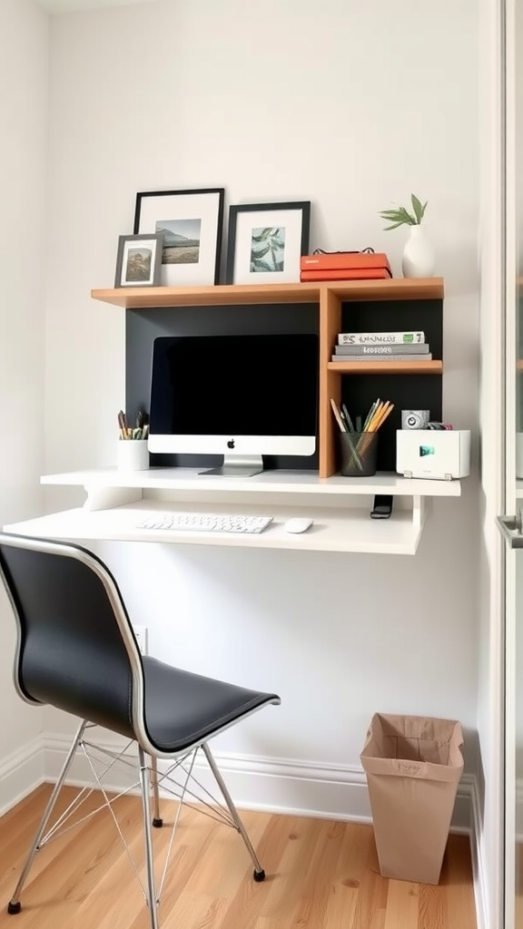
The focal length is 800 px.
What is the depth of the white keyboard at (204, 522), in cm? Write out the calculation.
Edges: (141, 521), (270, 525)
True span ≈ 31.3 cm
Span in the image = √((270 − 141)² + (525 − 521)²) = 129 px
Distance from the camera = focal length × true span / span in the image = 800 × 31.3 / 129 = 194.1 cm
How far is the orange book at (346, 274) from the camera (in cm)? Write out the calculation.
Edges: (300, 276), (391, 274)
True span ≈ 23.0 cm
Span in the image = √((391 − 300)² + (276 − 274)²) = 91 px
Distance from the camera = focal length × true span / span in the image = 800 × 23.0 / 91 = 202.2 cm
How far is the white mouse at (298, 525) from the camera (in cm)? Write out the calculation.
Edges: (284, 525), (313, 525)
True span ≈ 6.8 cm
Span in the image = 313 − 284 = 29 px
Distance from the camera = focal length × true span / span in the image = 800 × 6.8 / 29 = 187.6 cm
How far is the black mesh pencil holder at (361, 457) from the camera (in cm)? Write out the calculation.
Edges: (358, 432), (358, 477)
True span ≈ 11.6 cm
Span in the image = 477 − 432 = 45 px
Distance from the camera = focal length × true span / span in the image = 800 × 11.6 / 45 = 206.2 cm
